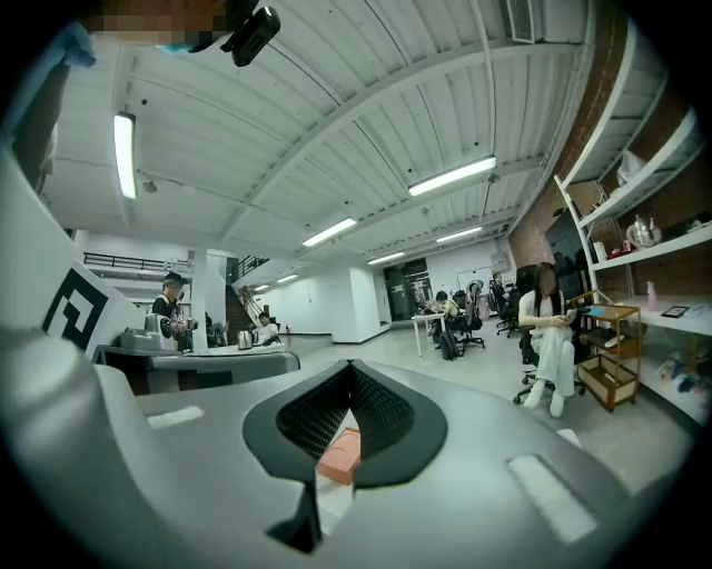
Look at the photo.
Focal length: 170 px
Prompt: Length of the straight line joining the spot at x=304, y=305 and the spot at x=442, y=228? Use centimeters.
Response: 499.2 centimeters

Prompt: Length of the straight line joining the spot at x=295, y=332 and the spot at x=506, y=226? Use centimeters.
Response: 780.5 centimeters

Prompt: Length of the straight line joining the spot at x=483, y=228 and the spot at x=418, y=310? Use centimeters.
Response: 320.8 centimeters

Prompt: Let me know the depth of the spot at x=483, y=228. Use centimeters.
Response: 393.6 centimeters

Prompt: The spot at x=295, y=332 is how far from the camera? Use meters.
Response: 5.873 meters

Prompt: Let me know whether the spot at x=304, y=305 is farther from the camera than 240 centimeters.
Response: Yes

